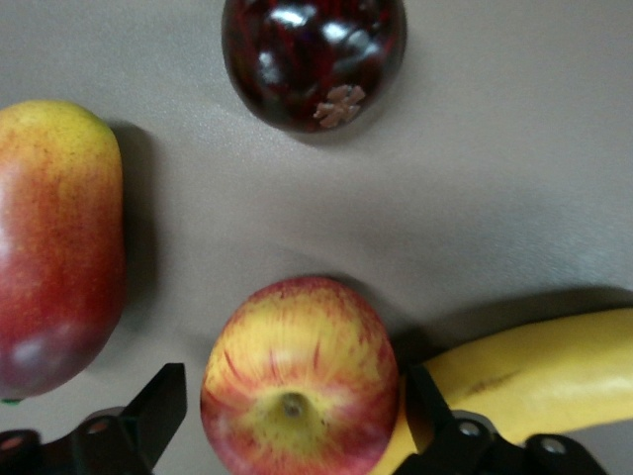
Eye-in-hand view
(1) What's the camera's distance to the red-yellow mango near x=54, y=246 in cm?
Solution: 13.4cm
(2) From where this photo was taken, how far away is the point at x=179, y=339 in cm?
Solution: 18.9cm
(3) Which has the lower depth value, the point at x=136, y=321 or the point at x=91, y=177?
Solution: The point at x=91, y=177
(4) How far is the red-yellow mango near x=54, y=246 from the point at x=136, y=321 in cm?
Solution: 6.7cm
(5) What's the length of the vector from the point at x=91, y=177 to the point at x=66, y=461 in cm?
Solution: 9.3cm
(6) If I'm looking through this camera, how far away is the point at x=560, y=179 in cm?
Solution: 16.1cm
